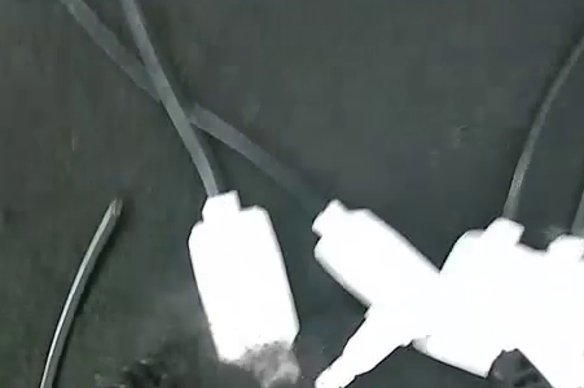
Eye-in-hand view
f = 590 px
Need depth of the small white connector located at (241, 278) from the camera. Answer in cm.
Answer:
Roughly 21.9 centimetres
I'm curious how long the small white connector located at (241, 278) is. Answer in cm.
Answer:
Roughly 6.1 centimetres
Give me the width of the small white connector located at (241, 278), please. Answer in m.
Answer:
Roughly 0.033 metres
